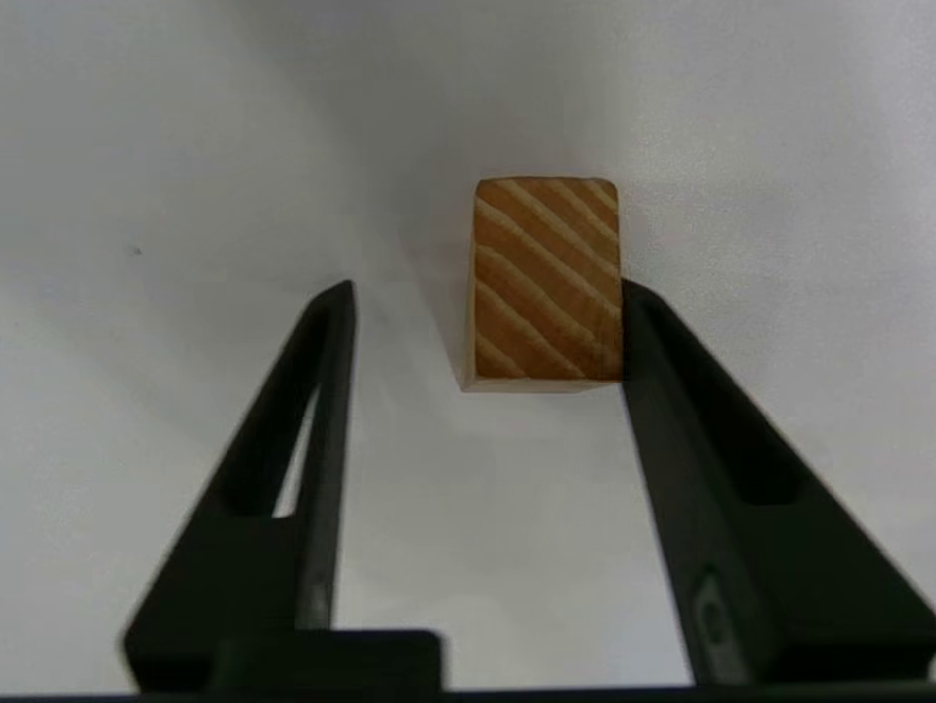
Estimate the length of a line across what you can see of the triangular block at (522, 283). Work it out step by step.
True span: about 2.6 cm
Endpoints: (468, 282), (620, 286)
Span in pixels = sqrt((620 - 468)^2 + (286 - 282)^2) = 152 px
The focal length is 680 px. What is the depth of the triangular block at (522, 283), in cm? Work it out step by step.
Depth = focal length * true span / span in pixels = 680 * 2.6 / 152 = 11.6 cm
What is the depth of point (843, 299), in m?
0.136
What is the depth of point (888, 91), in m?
0.112
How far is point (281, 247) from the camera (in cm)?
12.6
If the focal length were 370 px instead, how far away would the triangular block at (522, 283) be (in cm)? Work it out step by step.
Depth = focal length * true span / span in pixels = 370 * 2.6 / 152 = 6.3 cm
